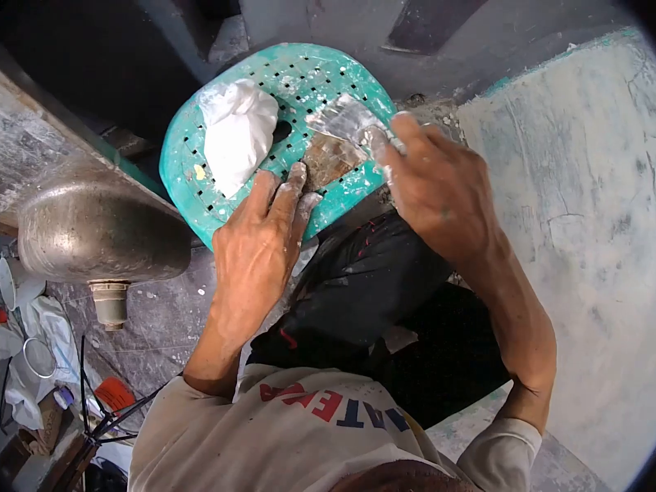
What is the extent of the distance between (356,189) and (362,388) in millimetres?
273

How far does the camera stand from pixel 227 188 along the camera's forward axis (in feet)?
0.88

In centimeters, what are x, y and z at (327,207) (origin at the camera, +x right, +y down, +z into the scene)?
(0.0, -4.4, 29.0)

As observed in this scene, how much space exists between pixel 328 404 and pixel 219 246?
0.708ft

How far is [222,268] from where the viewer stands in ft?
0.75

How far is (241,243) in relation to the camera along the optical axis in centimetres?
21.5

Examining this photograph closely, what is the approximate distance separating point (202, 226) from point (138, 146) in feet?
2.31

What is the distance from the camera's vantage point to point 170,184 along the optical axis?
0.26 metres

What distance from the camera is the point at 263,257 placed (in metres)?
0.22

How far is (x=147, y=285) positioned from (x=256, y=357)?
0.55 meters

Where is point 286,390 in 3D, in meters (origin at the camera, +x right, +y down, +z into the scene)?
(-0.051, 0.178, 0.272)

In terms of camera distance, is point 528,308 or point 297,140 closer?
point 528,308

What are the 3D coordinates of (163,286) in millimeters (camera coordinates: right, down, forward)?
(-550, 133, 712)

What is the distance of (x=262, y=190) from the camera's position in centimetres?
21.8

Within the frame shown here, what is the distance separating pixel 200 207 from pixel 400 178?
224 mm

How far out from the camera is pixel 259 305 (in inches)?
9.17

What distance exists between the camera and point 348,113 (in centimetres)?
26.8

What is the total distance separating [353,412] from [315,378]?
0.08 metres

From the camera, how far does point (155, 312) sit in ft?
2.32
